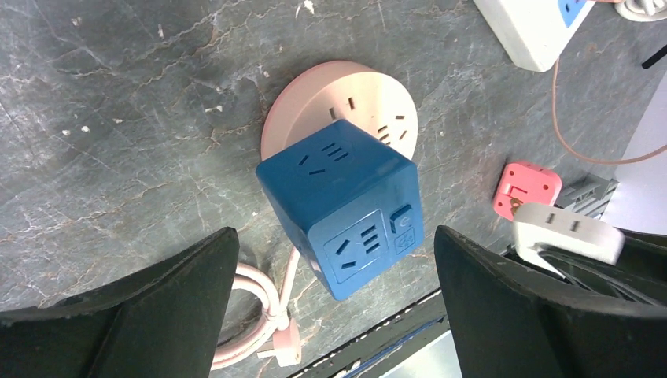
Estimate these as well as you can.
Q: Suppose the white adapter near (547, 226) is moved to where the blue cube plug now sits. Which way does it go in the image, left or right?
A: left
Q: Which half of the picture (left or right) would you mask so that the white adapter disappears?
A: right
